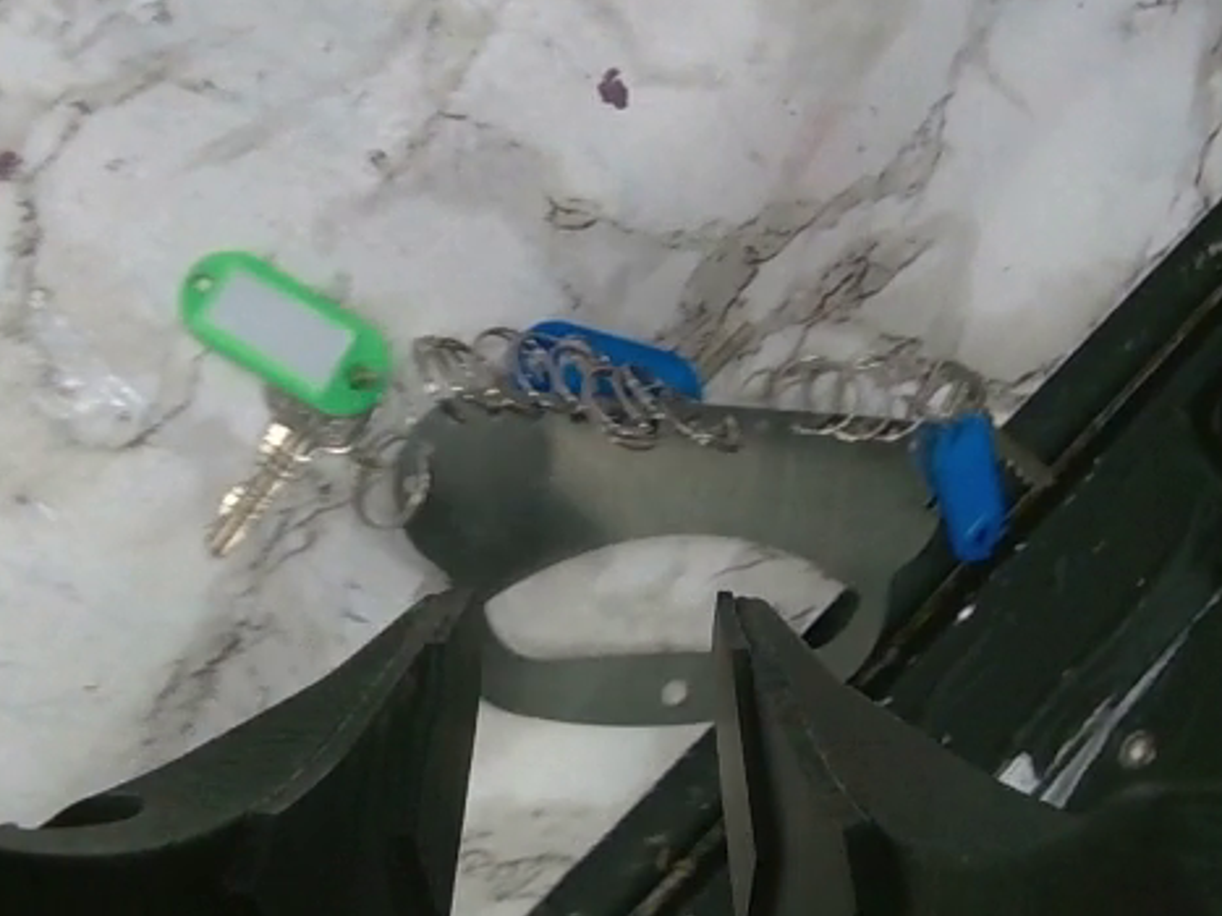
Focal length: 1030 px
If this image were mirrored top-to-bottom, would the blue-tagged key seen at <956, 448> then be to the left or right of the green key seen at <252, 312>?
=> right
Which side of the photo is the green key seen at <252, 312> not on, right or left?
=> right
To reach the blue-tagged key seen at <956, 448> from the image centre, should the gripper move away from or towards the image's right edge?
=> towards
